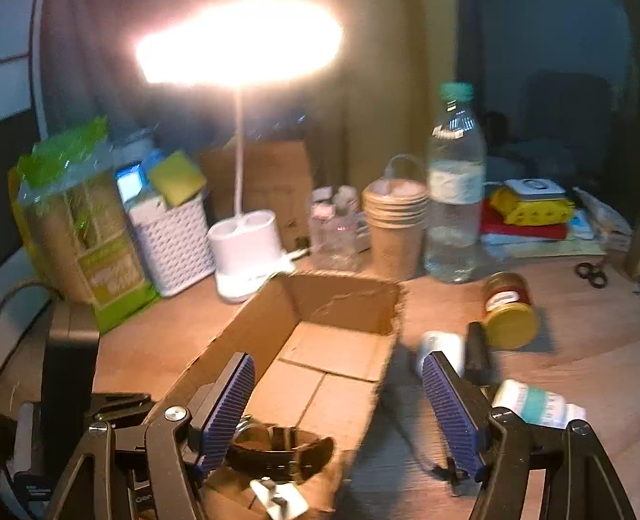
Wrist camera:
Input: Give the depth of the plug at (279, 499) relative to the camera. Answer in centimetres. No need to be exact. Tell me briefly.
Output: Somewhere near 12 cm.
Input: need distance the teal label at (538, 401) to the yellow-lidded jar at (509, 311)
Answer in centimetres. No need to be exact. Tell me briefly.
Output: Around 9 cm.
Input: When you look at this photo, can you tell me which of the two, the yellow-lidded jar at (509, 311) or the teal label at (538, 401), is positioned farther away from the camera that took it? Tell me briefly.
Output: My answer is the yellow-lidded jar.
Input: what is distance of the white earbud case at (452, 346) to the camera
Answer in centimetres. No need to be exact. Tell me briefly.
Output: That's 23 cm.
Input: distance from camera to the black key fob at (478, 351) in centimetres? No need to be exact. Tell me briefly.
Output: The depth is 21 cm.
Input: farther from camera: the surface at (219, 185) or the surface at (534, 398)? Tell me briefly.
Output: The surface at (219, 185) is deeper.
